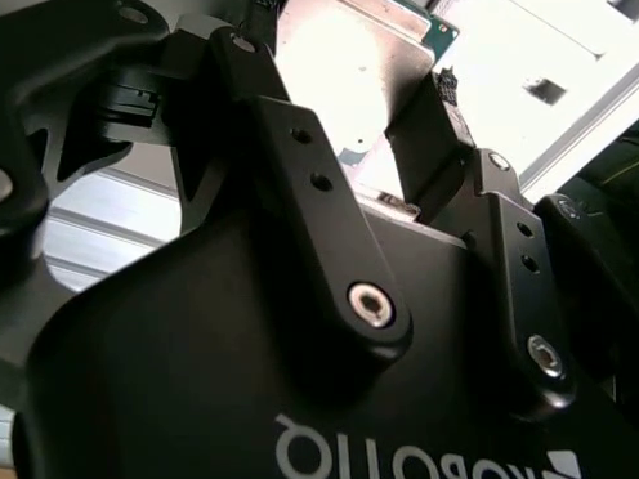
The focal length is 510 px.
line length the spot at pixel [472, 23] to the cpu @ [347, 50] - 56 mm
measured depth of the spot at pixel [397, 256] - 92 mm
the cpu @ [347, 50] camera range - 145 mm
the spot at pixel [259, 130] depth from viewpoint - 90 mm
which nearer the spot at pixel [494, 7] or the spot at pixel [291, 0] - the spot at pixel [291, 0]
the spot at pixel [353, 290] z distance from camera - 71 mm
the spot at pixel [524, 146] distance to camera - 209 mm
